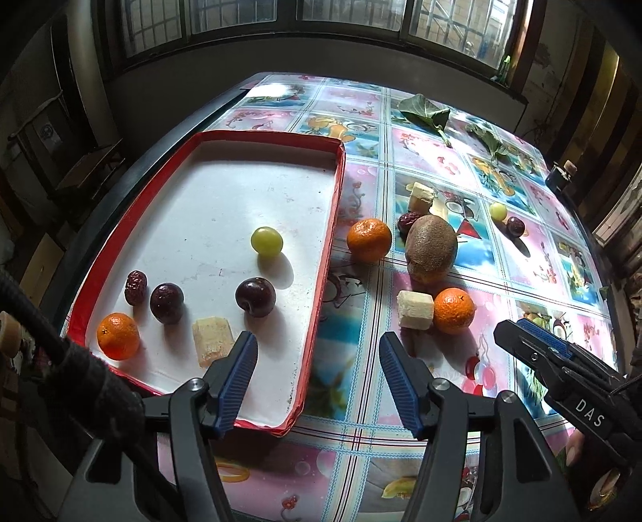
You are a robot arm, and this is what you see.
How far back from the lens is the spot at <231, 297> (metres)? approx. 0.177 m
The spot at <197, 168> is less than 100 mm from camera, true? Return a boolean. false
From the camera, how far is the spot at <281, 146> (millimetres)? approx. 275 mm
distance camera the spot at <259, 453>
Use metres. approx. 0.121 m
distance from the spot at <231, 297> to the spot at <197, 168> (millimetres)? approx. 190 mm
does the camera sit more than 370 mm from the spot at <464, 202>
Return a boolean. false
